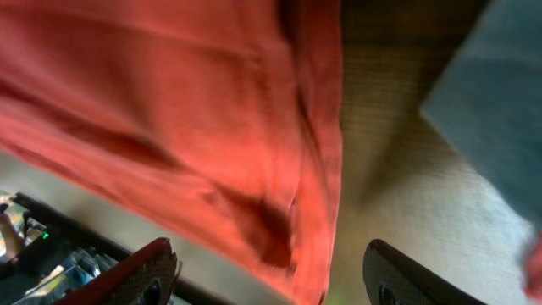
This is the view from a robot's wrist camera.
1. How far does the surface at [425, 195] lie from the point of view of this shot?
That's 3.4 in.
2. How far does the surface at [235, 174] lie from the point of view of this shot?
That's 4.8 in.
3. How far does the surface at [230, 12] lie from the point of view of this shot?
That's 2.9 in.
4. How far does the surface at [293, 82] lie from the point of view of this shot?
That's 3.1 in.
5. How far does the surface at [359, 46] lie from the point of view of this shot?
That's 2.7 in.
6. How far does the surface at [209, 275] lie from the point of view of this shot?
That's 10.9 in.
